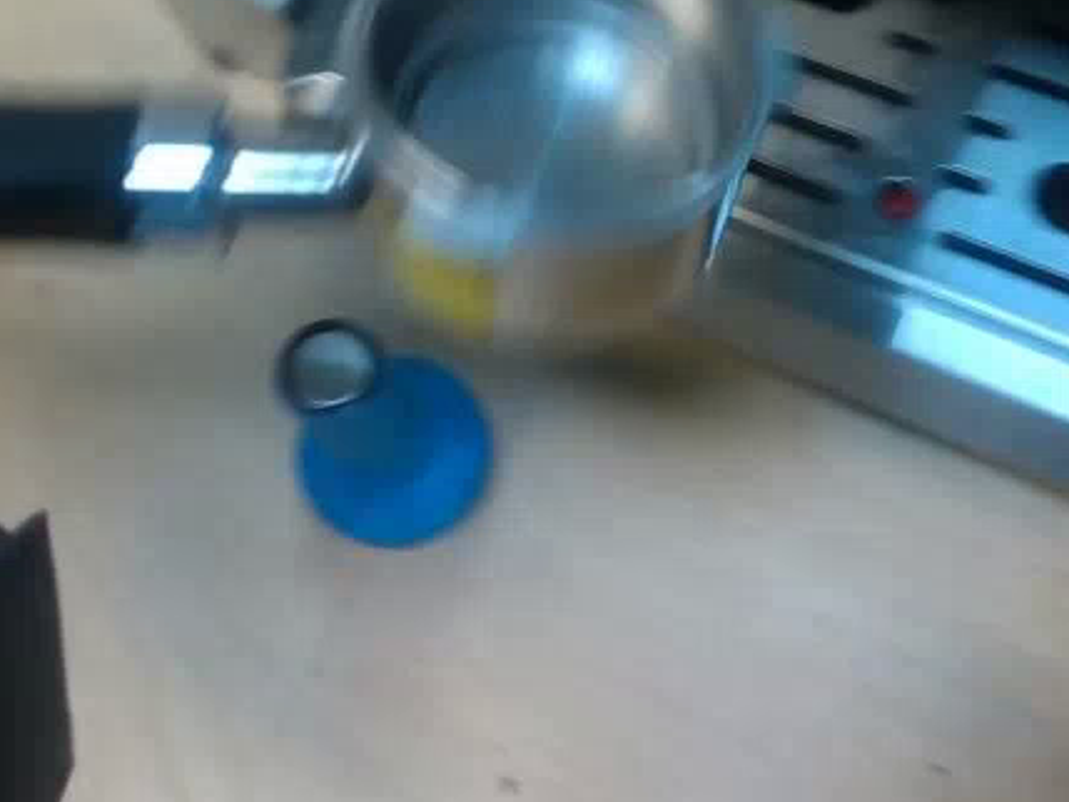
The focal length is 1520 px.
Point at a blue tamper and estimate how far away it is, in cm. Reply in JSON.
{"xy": [389, 454], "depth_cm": 36.1}
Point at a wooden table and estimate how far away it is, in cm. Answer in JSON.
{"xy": [773, 621], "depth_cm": 37.2}
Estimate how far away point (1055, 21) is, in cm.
37.1
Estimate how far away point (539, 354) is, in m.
0.409
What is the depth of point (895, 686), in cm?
36.3
